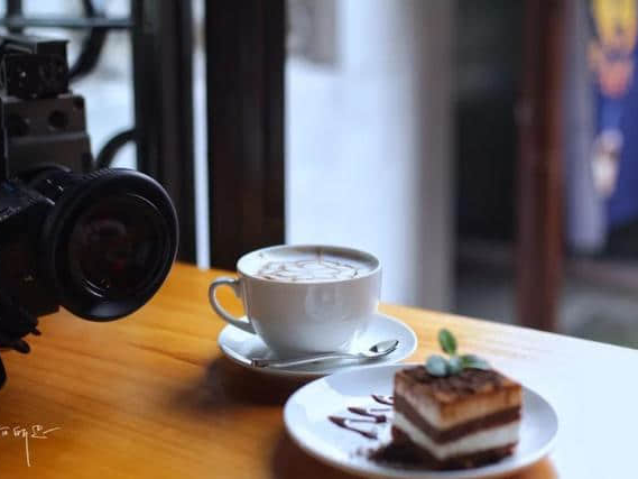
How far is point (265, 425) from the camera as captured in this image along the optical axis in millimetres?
633

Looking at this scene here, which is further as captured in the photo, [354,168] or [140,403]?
[354,168]

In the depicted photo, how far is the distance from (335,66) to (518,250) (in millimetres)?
788

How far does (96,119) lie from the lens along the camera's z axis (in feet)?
4.80

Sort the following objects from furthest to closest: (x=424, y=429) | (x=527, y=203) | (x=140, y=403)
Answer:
1. (x=527, y=203)
2. (x=140, y=403)
3. (x=424, y=429)

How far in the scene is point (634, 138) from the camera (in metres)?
2.50

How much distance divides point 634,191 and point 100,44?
1.84m

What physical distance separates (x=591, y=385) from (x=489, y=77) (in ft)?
7.50

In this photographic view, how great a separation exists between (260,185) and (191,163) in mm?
98

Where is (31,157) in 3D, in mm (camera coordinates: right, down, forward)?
(-253, -72, 818)

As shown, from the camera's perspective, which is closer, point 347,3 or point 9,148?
point 9,148

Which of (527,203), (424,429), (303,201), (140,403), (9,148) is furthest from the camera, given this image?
(527,203)

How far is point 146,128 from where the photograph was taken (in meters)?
1.10

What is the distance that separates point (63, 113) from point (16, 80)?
5 centimetres

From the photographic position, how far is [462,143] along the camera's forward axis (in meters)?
2.94

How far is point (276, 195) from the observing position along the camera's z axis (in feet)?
3.63

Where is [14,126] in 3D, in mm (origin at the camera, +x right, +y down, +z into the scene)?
(-267, -99, 809)

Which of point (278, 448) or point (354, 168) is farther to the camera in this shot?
point (354, 168)

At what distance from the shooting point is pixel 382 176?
2.30 metres

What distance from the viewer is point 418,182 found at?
2479mm

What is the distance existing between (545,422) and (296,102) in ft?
4.69

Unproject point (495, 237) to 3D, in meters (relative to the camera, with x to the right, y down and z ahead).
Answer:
(0.57, -0.01, 3.01)

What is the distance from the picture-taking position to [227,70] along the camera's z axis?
1065 mm
